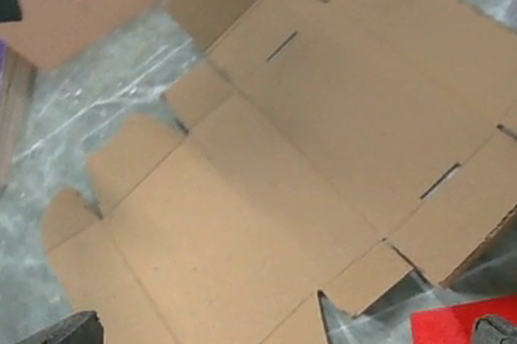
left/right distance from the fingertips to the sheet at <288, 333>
Left: 1.0 cm
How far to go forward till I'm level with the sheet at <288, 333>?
11.3 cm
